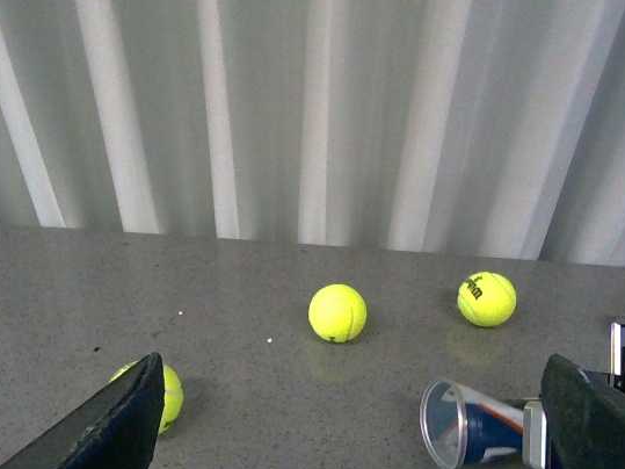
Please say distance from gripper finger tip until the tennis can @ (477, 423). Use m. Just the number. 0.292
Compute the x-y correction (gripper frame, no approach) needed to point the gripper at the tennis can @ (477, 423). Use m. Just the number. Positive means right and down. 0.122, 0.204
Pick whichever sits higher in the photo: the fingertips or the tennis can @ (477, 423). the fingertips
